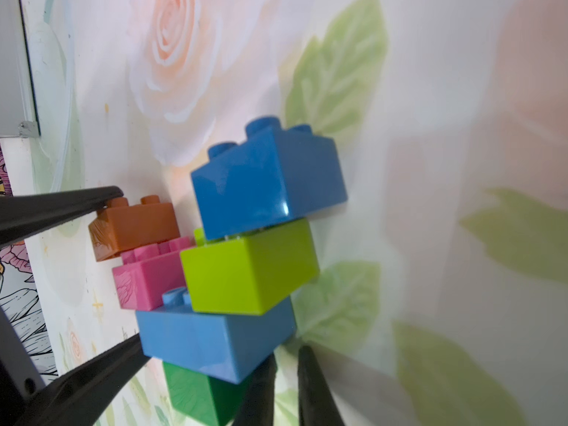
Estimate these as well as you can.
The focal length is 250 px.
Question: what is distance of the pink brick at x=150, y=272 to the camera
(Unit: centimeters)
Answer: approximately 11.2cm

Question: what is distance of the lime brick at x=244, y=272 to the camera
(Unit: centimeters)
Answer: approximately 7.5cm

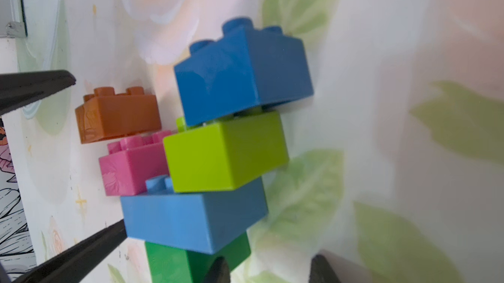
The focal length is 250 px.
Question: what is distance of the pink brick at x=134, y=162 to the camera
(Unit: centimeters)
Answer: approximately 12.1cm

Question: what is distance of the orange brick at x=112, y=115 to the camera
(Unit: centimeters)
Answer: approximately 12.7cm

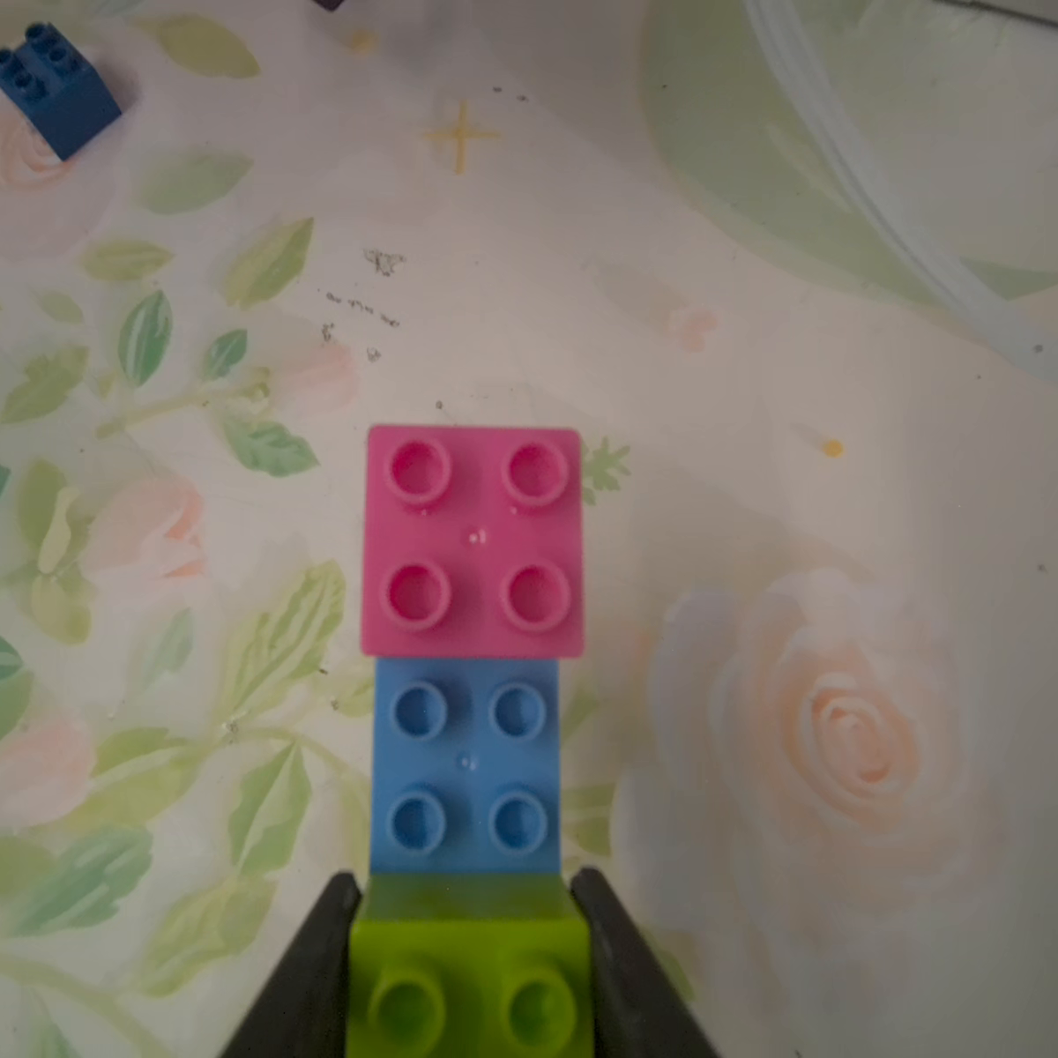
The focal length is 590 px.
Question: what is distance of the dark blue brick at x=48, y=78 to the camera
(Unit: centimeters)
Answer: approximately 24.2cm

Question: what is distance of the pink brick at x=471, y=538 to the camera
(Unit: centimeters)
Answer: approximately 9.7cm

